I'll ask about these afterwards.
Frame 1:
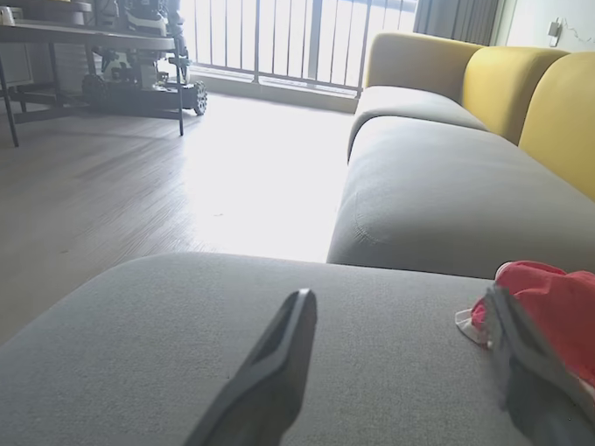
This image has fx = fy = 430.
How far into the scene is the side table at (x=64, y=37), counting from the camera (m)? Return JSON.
{"result_m": 2.08}

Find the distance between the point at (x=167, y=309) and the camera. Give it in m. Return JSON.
{"result_m": 0.39}

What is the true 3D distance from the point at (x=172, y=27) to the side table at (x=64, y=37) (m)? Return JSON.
{"result_m": 0.88}

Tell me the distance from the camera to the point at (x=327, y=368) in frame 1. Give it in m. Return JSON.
{"result_m": 0.30}

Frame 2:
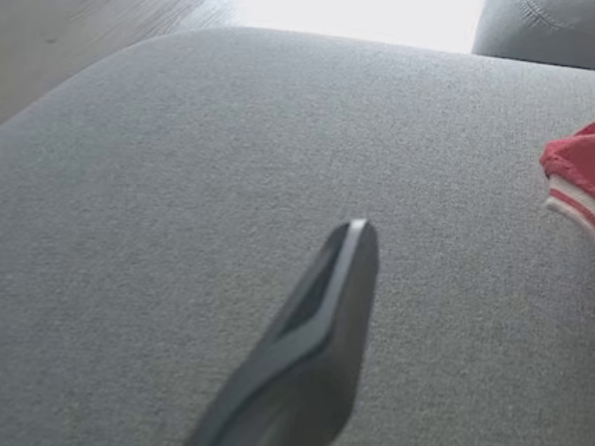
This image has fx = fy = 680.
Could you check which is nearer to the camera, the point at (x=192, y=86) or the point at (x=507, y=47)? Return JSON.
{"result": "point at (x=192, y=86)"}

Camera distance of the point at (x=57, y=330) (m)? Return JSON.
{"result_m": 0.25}

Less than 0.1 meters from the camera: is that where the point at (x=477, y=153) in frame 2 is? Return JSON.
{"result": false}

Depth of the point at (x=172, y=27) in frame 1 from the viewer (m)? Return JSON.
{"result_m": 2.84}

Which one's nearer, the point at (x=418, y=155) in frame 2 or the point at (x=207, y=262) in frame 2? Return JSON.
{"result": "point at (x=207, y=262) in frame 2"}

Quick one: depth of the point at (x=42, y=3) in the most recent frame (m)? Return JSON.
{"result_m": 1.38}

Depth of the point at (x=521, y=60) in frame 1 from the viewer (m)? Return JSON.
{"result_m": 1.64}

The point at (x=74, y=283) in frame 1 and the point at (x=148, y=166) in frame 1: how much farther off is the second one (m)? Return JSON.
{"result_m": 0.86}

